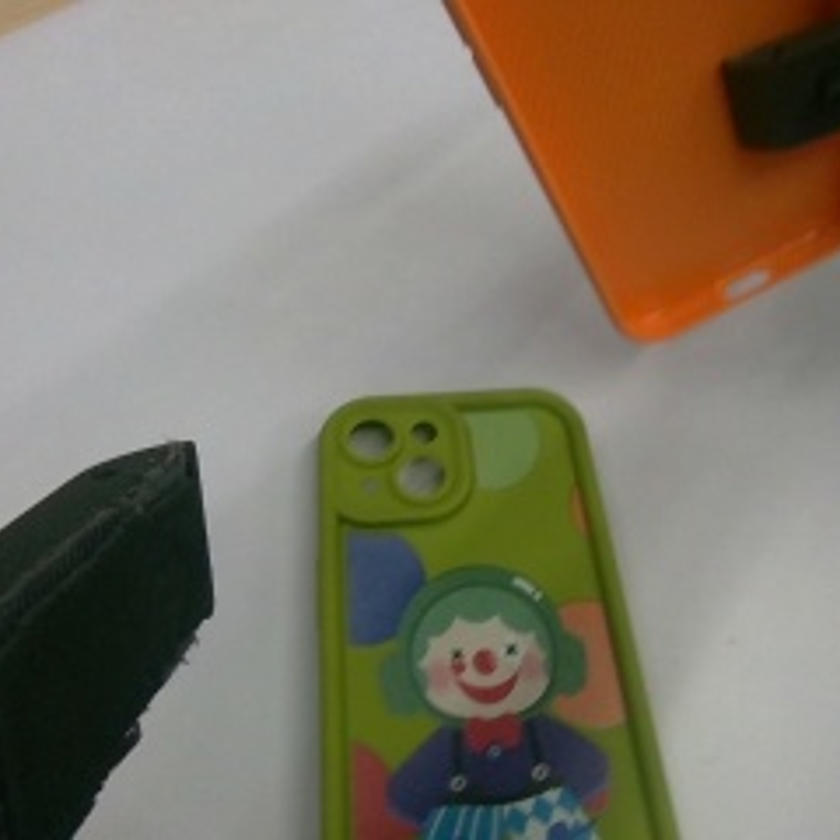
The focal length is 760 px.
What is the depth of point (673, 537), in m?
0.217
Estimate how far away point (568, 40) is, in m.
0.153
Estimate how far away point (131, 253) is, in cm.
25.8
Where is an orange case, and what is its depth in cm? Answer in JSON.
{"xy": [698, 218], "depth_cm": 19.1}
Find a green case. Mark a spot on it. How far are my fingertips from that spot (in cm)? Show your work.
Where the fingertips would meet: pixel (579, 434), depth ~ 11.2 cm
Green case: pixel (488, 733), depth ~ 17.1 cm
Ahead = object depth - fingertip depth = 17.1 - 11.2 = 5.9 cm
Right of the fingertips ~ -1.5 cm
Down from the fingertips ~ 6.9 cm
Straight-line distance = sqrt(ahead**2 + right**2 + down**2) = sqrt(5.9**2 + (-1.5)**2 + 6.9**2) = 9.2 cm
